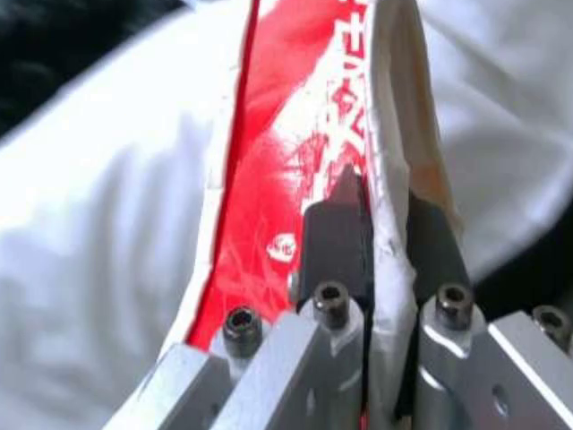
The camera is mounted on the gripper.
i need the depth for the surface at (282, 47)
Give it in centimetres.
About 16.3 cm from the camera.
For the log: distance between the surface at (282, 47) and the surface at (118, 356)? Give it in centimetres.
My estimate is 28.0 cm.
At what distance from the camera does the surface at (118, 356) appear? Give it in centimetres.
It's about 36.9 cm away.
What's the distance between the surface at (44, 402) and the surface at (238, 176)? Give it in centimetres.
It's about 31.5 cm.
